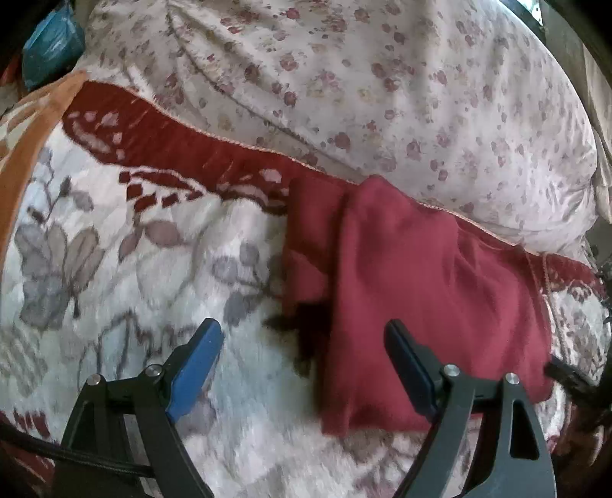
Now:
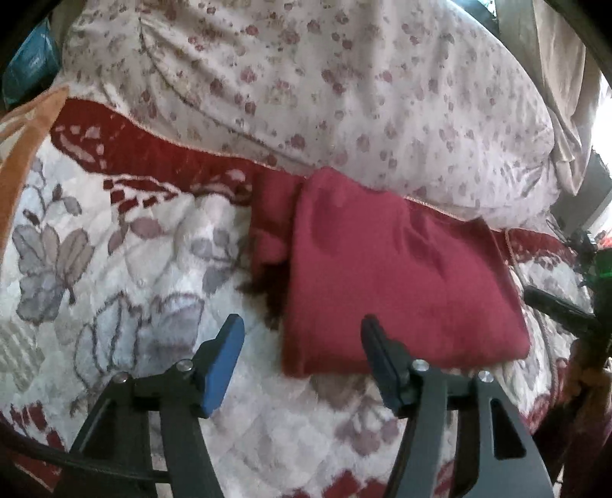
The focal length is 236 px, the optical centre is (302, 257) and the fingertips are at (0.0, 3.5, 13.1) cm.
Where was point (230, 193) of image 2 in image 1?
[263, 198]
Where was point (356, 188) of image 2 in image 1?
[405, 199]
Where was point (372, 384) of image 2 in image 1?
[400, 436]
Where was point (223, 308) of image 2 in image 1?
[246, 346]
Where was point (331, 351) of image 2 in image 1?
[372, 405]
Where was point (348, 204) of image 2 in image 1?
[397, 218]
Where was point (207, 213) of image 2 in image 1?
[235, 223]
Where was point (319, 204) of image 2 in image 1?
[366, 215]
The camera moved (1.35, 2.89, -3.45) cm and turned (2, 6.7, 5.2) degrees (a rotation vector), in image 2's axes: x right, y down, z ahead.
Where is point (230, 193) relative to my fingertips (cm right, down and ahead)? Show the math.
Same point in image 1: (263, 198)
Lens distortion: too large to triangulate
Estimated depth ~ 26.6 cm
Right of the camera ~ -8.7 cm
Down from the camera ~ -7.6 cm
Offset = (right, down, depth) - fingertips = (-8.7, -7.6, 26.6) - (0.0, 3.5, 13.1) = (-8.7, -11.1, 13.5) cm
If I closed now, would that point be between the fingertips? no
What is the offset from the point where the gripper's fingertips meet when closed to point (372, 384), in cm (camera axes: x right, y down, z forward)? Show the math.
Same point in image 1: (400, 436)
Lens distortion: too large to triangulate
Estimated depth ~ 16.5 cm
Right of the camera ~ 5.7 cm
Down from the camera ~ 10.3 cm
Offset = (right, down, depth) - fingertips = (5.7, 10.3, 16.5) - (0.0, 3.5, 13.1) = (5.7, 6.8, 3.4) cm
If I closed now, would that point be between the fingertips? no
